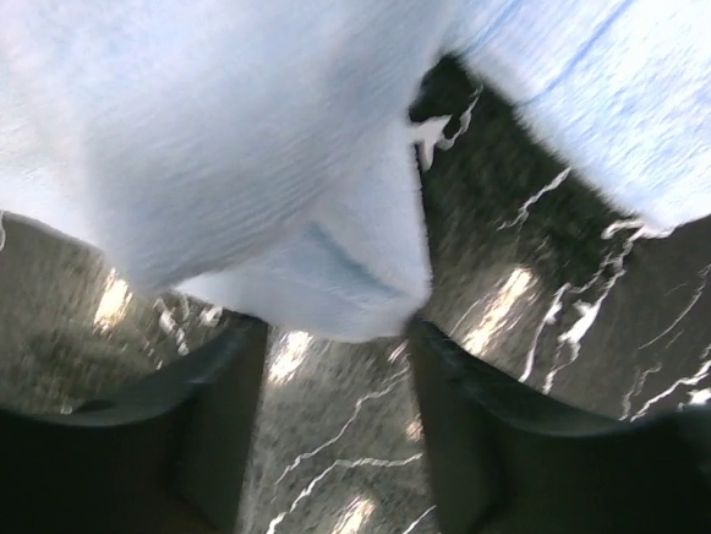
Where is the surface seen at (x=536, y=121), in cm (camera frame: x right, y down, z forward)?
(4.9, -3.9, 12.9)

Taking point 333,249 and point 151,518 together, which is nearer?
point 151,518

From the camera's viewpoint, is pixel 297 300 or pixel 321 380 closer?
pixel 297 300

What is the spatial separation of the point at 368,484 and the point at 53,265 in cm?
13.6

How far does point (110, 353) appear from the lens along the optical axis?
15.2cm

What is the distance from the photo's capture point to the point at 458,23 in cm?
11.6

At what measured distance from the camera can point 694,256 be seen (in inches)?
6.30

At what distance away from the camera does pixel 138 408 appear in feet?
0.23

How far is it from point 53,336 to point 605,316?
0.599ft

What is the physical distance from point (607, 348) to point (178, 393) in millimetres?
151

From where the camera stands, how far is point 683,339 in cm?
17.3

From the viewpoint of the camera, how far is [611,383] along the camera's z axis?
6.99 inches

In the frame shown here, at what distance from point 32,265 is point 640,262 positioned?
0.627 feet

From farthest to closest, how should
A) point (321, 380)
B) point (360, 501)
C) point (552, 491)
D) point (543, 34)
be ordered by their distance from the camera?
point (360, 501) → point (321, 380) → point (543, 34) → point (552, 491)

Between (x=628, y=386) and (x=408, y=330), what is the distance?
3.79 inches

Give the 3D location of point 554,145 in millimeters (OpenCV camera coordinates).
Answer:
(55, -34, 132)

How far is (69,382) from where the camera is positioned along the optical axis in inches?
6.08

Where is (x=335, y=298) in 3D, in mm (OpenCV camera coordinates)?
(-6, 9, 132)

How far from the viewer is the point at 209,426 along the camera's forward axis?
0.254ft

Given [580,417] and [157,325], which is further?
[157,325]

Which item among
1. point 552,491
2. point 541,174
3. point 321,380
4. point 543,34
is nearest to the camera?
point 552,491

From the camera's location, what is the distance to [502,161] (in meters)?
0.14

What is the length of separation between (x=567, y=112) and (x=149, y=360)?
0.15 m
